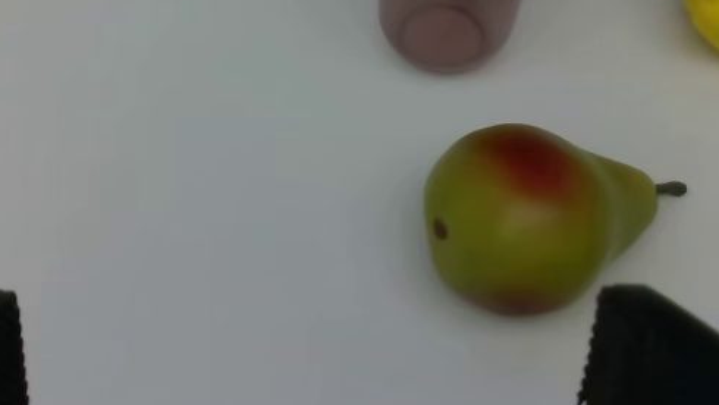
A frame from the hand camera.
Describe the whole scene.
A green pear with red patches lies on its side on a plain white surface. A pinkish-brown, cup-like object is partly visible at the top edge, and a bit of something yellow shows in the top right corner. Dark gripper fingers appear at the lower left and lower right edges.
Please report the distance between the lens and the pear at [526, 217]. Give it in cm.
That's 31.7 centimeters.
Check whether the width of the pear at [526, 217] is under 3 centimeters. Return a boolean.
false
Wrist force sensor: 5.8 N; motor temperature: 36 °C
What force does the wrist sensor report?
5.8 N
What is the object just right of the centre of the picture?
A pear
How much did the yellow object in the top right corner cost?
The photo can't tell.
